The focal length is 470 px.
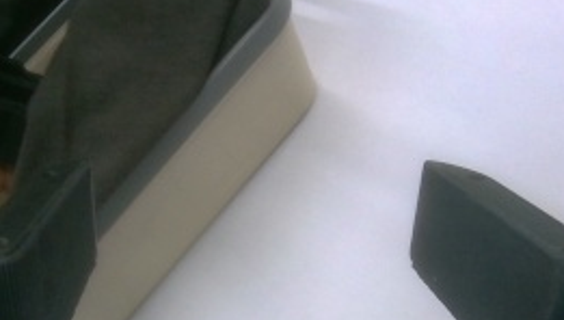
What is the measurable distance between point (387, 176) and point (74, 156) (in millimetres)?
170

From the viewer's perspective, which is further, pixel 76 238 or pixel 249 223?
pixel 249 223

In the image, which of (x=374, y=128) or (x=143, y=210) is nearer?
(x=143, y=210)

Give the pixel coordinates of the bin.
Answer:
(219, 143)

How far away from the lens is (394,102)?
0.984 ft

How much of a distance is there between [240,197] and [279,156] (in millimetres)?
37

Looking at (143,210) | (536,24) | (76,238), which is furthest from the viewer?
(536,24)

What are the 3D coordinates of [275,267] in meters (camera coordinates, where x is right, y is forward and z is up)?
(-0.005, 0.271, -0.061)

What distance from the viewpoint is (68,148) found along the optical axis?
0.220m

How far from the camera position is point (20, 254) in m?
0.061

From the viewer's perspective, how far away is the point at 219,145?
0.264 meters

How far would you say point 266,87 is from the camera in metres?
0.271

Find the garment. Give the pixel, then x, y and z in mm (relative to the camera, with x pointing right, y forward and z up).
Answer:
[145,59], at (-72, 241, 53)

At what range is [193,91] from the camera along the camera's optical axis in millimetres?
231

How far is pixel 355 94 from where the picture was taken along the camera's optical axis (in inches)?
12.35

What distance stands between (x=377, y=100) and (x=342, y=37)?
6.4cm

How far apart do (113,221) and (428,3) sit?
0.249m

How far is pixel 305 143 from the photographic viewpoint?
0.307 meters

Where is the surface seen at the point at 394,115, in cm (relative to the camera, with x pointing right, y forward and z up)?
(6.6, 29.5, 2.7)
